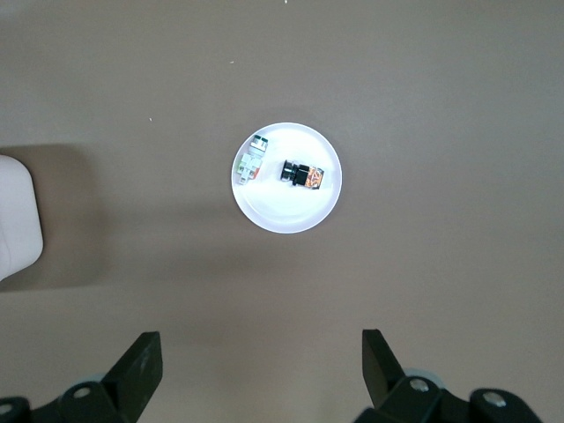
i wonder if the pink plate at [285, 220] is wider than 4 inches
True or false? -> true
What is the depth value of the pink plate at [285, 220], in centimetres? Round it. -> 60 centimetres or so.
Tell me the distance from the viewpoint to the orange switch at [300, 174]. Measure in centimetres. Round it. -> Maybe 56 centimetres.
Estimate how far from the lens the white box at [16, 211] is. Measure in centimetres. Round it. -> Its depth is about 53 centimetres.
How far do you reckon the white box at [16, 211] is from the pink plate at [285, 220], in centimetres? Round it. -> Just about 43 centimetres.
